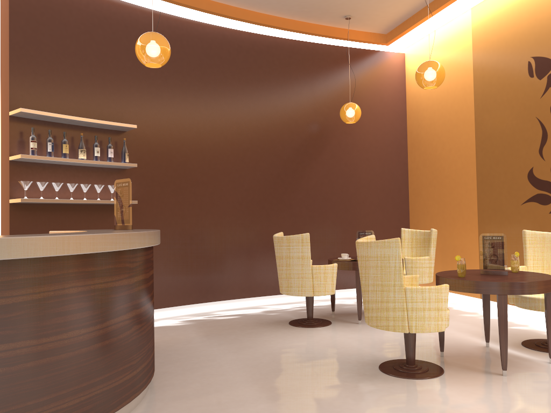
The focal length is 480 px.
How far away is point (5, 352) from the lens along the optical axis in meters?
2.17

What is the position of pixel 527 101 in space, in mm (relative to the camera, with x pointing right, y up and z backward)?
(2841, 1188, -5389)

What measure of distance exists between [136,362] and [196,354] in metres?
1.28

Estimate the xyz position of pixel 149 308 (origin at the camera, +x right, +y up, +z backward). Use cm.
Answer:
(-85, -69, -321)

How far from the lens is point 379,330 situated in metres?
4.92

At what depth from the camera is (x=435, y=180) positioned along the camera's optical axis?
6957 millimetres

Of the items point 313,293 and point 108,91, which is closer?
point 313,293

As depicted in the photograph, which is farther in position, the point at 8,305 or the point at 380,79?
the point at 380,79

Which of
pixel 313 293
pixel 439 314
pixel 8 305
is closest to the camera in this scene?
pixel 8 305

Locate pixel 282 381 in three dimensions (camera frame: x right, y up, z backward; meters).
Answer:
(0.05, -1.25, -3.41)

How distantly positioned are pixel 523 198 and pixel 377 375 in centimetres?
314

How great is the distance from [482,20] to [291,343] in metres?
4.67

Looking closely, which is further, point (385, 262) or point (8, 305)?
point (385, 262)

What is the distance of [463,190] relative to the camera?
21.0 ft

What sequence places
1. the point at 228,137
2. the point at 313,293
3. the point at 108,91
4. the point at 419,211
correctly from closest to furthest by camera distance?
1. the point at 313,293
2. the point at 108,91
3. the point at 228,137
4. the point at 419,211

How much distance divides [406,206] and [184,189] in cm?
357

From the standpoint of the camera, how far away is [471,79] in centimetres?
623

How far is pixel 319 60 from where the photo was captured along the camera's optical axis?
7.15 metres

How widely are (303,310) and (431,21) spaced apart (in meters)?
4.34

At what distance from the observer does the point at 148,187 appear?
5.80 metres

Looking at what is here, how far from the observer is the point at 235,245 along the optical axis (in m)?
6.46

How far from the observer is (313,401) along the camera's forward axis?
302cm

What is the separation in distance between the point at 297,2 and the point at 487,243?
4.05 metres
